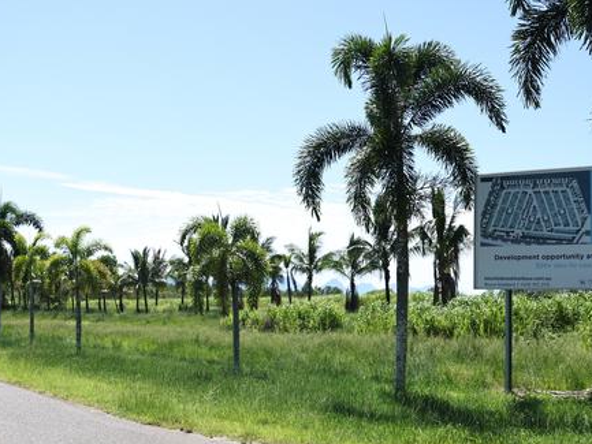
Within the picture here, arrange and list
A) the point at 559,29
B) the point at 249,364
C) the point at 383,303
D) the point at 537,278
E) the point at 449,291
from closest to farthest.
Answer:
1. the point at 559,29
2. the point at 537,278
3. the point at 249,364
4. the point at 383,303
5. the point at 449,291

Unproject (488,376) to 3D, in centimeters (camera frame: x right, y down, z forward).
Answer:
(507, 407, 1920)

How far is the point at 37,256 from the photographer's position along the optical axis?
4180cm

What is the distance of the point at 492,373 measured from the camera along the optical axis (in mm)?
19486

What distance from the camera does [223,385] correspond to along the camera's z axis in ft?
55.0

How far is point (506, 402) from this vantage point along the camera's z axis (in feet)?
49.1

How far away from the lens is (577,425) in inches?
485

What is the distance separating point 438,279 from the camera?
51762 millimetres

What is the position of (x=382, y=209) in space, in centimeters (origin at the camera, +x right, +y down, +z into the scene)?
(210, -30, 1771)

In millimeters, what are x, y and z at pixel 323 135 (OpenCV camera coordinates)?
(695, -2198, 18504)

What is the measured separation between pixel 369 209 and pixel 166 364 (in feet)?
29.0

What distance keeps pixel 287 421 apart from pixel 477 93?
32.3ft

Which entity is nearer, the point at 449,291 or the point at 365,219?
the point at 365,219

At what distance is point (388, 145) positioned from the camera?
17515mm

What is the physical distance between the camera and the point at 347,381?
18092 mm

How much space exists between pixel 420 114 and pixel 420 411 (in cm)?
770

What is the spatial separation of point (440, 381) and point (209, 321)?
140ft

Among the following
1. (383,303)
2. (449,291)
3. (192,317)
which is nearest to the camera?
(383,303)

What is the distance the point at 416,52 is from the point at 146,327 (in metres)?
38.3

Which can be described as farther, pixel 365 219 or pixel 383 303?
pixel 383 303

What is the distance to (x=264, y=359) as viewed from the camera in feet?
82.2

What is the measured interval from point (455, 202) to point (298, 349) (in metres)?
9.94

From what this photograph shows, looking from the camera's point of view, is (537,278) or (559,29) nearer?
(559,29)
